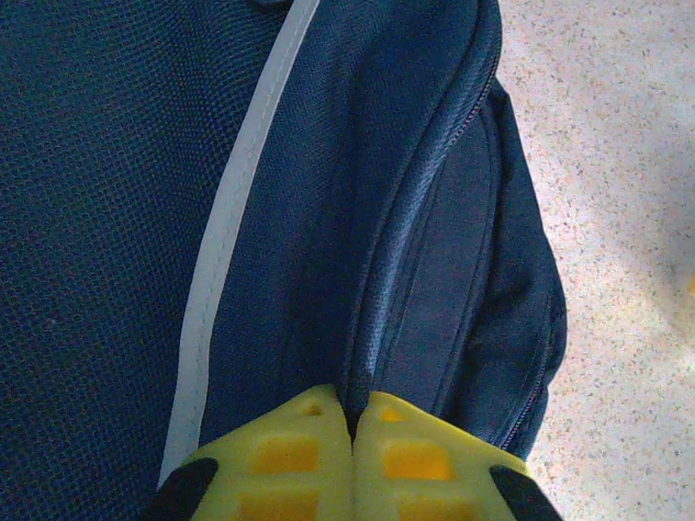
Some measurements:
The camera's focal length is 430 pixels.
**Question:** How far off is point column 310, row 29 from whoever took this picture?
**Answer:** Close to 12.1 centimeters.

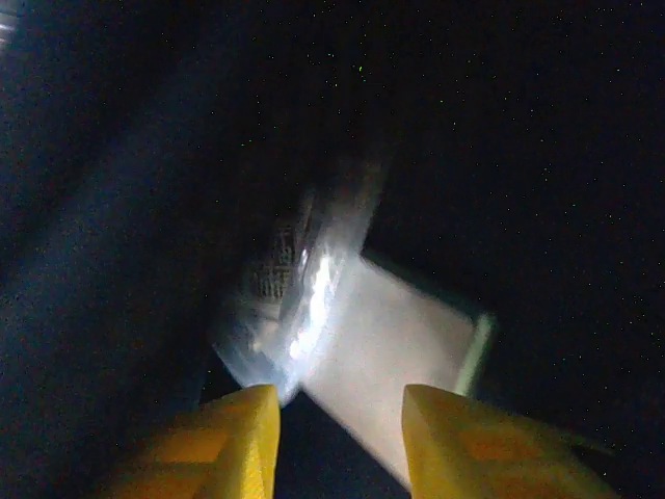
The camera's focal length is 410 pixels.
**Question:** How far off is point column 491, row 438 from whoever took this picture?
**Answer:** Close to 7.1 centimeters.

